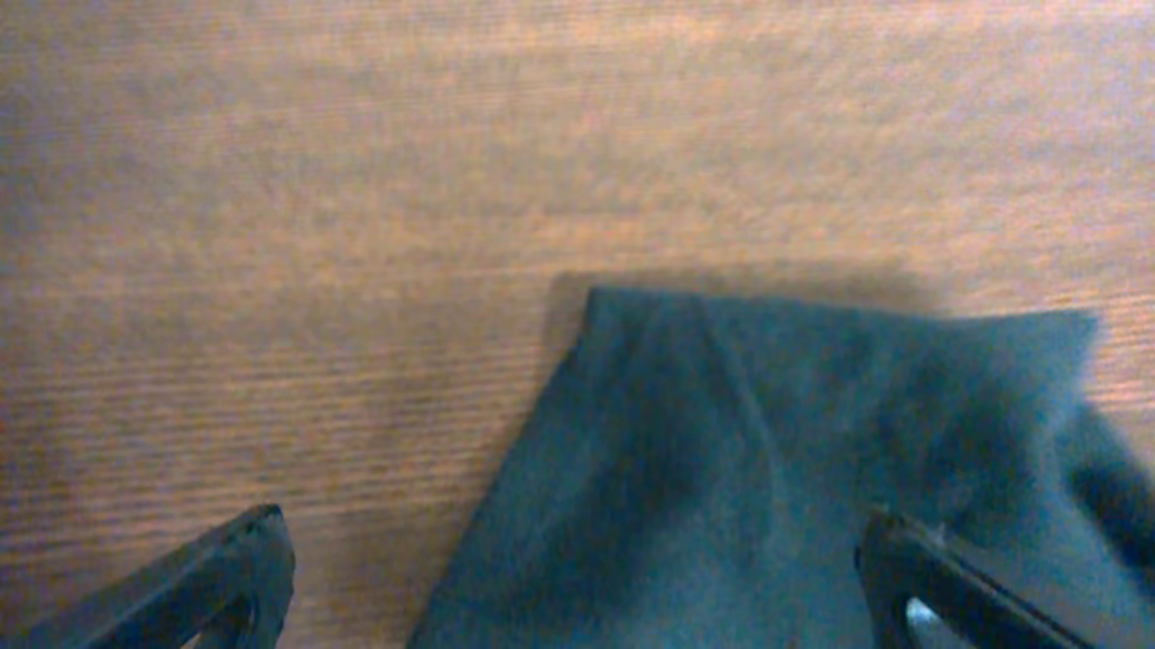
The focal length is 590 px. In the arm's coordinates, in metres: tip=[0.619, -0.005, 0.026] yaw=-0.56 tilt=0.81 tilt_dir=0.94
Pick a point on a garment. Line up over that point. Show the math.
Garment: at (744, 417)
Spot straight below the gripper: (563, 534)
Gap right in the image ≈ 0.042 m
Gap up in the image ≈ 0.027 m
Image right, in the arm's axes = (cos(yaw), sin(yaw)) = (cos(-0.56), sin(-0.56)) = (0.847, -0.531)
Image up, in the arm's axes = (-sin(yaw), cos(yaw)) = (0.531, 0.847)
Move = gap right × image right + gap up × image up = 0.042 × (0.847, -0.531) + 0.027 × (0.531, 0.847) = (0.050, 0.001) m
New position = tip + move = (0.619, -0.005) + (0.050, 0.001) = (0.669, -0.004) m
Distance to move = √(0.050² + 0.001²) = 0.050 m
Lined up before moving (within 0.02 m)? 0.050 ≥ 0.02, so no
